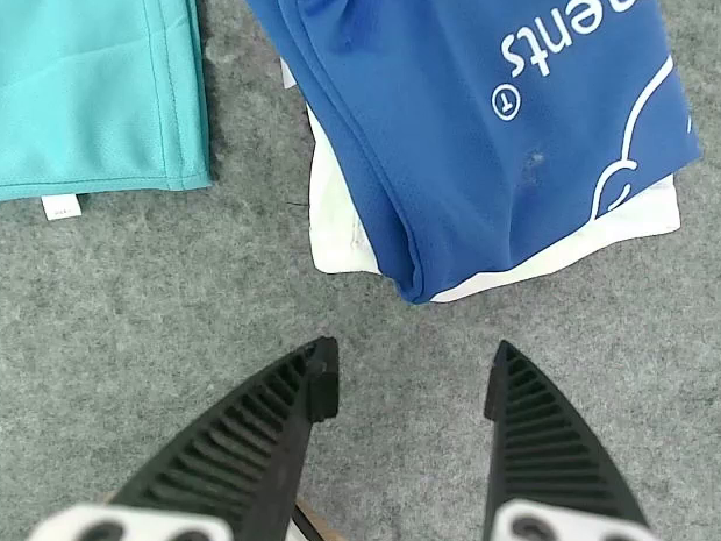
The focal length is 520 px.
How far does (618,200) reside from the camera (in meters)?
0.198

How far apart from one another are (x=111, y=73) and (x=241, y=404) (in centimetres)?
17.9

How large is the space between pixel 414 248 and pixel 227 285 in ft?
0.379

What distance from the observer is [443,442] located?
265 mm

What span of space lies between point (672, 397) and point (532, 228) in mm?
163

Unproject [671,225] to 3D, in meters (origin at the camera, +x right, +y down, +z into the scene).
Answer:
(0.139, -0.020, 0.231)

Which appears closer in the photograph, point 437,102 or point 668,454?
point 437,102

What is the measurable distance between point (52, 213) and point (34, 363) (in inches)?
2.62

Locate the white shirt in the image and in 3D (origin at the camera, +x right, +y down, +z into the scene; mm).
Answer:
(335, 222), at (-10, -18, 200)

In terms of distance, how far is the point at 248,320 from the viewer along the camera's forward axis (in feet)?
0.810

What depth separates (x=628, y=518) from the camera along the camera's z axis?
7.6 centimetres

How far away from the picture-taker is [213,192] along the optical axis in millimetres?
241

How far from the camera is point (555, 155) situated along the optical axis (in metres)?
0.189

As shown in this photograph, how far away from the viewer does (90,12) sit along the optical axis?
0.221m

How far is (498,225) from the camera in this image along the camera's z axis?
17.8 cm

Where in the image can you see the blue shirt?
(457,129)

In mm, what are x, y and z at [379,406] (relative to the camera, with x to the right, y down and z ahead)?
(10, 67, 259)

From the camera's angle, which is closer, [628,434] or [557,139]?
[557,139]

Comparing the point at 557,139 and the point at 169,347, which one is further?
the point at 169,347
